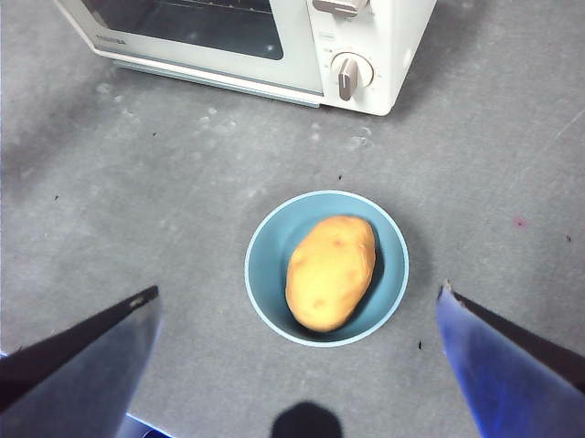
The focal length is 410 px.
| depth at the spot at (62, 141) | 47.7 centimeters |
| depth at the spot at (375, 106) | 37.6 centimeters |
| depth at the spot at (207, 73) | 43.9 centimeters |
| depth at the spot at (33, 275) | 40.3 centimeters |
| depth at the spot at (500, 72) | 41.6 centimeters |
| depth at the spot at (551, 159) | 36.5 centimeters |
